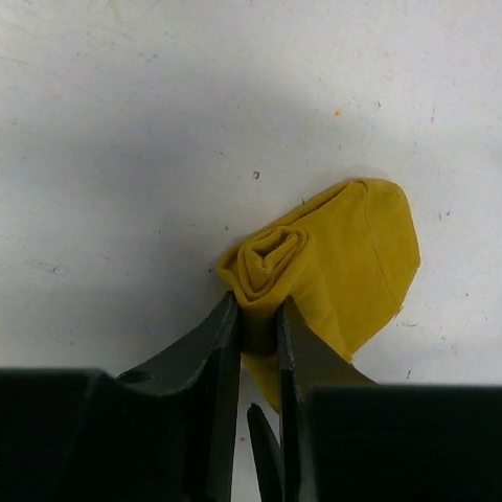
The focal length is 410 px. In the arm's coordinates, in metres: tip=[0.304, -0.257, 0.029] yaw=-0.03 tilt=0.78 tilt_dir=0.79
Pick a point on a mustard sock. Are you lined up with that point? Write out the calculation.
Mustard sock: pixel (340, 255)
Spot straight below the gripper: (261, 302)
Gap right in the image ≈ 0.046 m
Gap up in the image ≈ 0.006 m
Image right, in the arm's axes = (cos(yaw), sin(yaw)) = (cos(-0.03), sin(-0.03)) = (1.000, -0.030)
Image up, in the arm's axes = (-sin(yaw), cos(yaw)) = (0.030, 1.000)
Move = gap right × image right + gap up × image up = 0.046 × (1.000, -0.030) + 0.006 × (0.030, 1.000) = (0.046, 0.005) m
Target = tip + move = (0.304, -0.257) + (0.046, 0.005) = (0.350, -0.252) m
Length of the move = √(0.046² + 0.005²) = 0.046 m
Lined up (within 0.02 m)? 0.046 ≥ 0.02, so no
